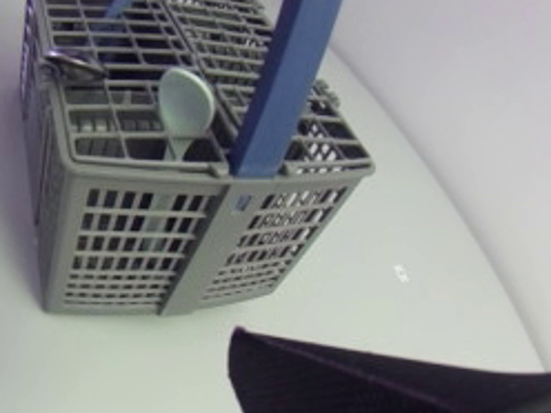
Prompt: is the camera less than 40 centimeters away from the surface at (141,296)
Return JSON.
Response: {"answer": true}

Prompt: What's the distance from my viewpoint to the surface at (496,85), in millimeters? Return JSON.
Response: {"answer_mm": 694}

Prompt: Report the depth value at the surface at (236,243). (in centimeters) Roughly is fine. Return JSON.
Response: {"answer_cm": 26}

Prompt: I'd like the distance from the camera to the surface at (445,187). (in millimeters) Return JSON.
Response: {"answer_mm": 761}

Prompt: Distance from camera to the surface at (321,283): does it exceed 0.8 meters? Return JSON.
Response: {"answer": false}

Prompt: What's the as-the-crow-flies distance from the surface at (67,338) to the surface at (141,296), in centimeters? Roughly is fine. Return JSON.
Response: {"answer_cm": 5}

